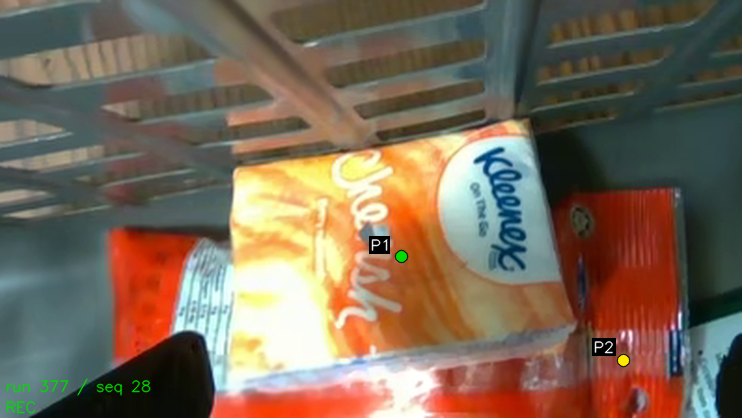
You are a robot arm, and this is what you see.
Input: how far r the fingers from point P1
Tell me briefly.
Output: Measured from the fingertips, point P1 is 3.9 cm away.
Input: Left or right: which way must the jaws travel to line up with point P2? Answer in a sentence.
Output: In this image, point P2 sits on the gripper's right.
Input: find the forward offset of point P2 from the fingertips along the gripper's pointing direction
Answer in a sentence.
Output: The approach-axis offset between the TCP and point P2 is 5.1 cm.
